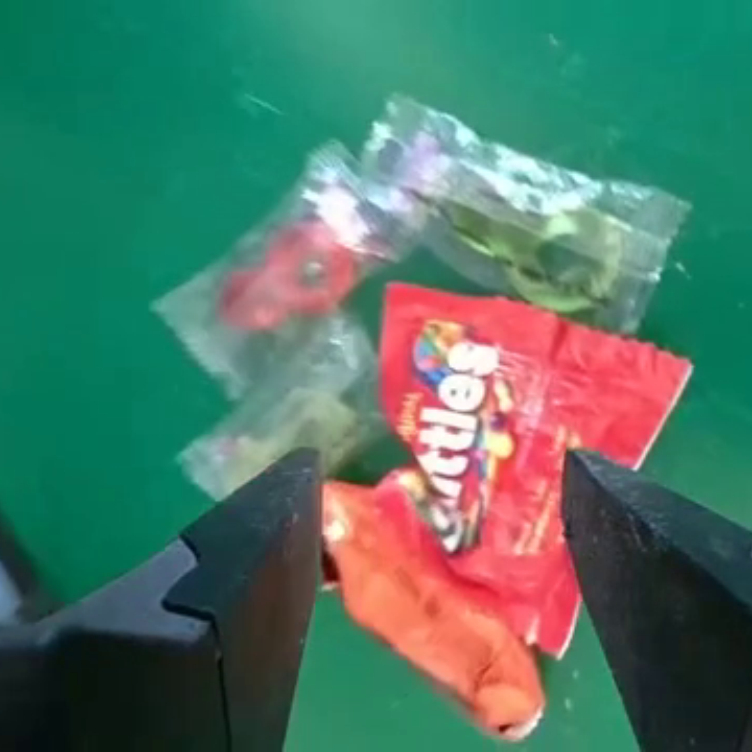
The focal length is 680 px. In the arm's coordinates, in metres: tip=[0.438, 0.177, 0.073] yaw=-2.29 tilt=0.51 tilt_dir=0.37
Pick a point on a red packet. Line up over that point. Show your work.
Red packet: at (512, 387)
Spot straight below the gripper: (549, 422)
Error right in the image ≈ -0.008 m
Error up in the image ≈ 0.008 m
Image right, in the arm's axes = (cos(yaw), sin(yaw)) = (cos(-2.29), sin(-2.29)) = (-0.659, -0.752)
Image up, in the arm's axes = (-sin(yaw), cos(yaw)) = (0.752, -0.659)
Move = error right × image right + error up × image up = -0.008 × (-0.659, -0.752) + 0.008 × (0.752, -0.659) = (0.011, 0.001) m
New position = tip + move = (0.438, 0.177) + (0.011, 0.001) = (0.449, 0.178) m
Length of the move = √(0.011² + 0.001²) = 0.011 m
Lined up before the move (within 0.02 m)? 0.011 < 0.02, so yes
